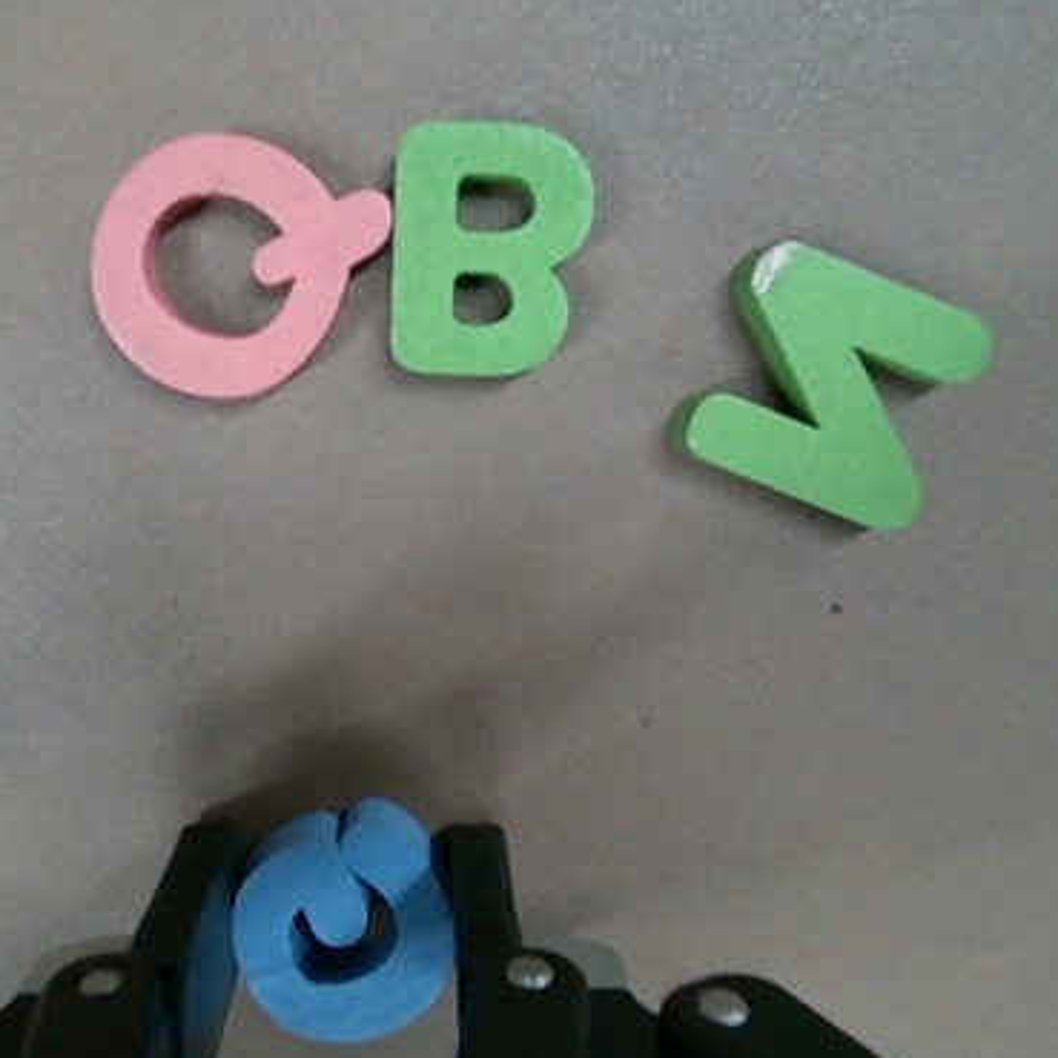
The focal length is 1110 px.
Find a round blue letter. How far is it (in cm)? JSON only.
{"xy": [331, 930], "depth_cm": 14.9}
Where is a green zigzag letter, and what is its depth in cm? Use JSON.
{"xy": [832, 388], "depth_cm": 14.0}
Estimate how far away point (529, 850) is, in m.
0.16
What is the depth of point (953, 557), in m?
0.15
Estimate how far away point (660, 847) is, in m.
0.16
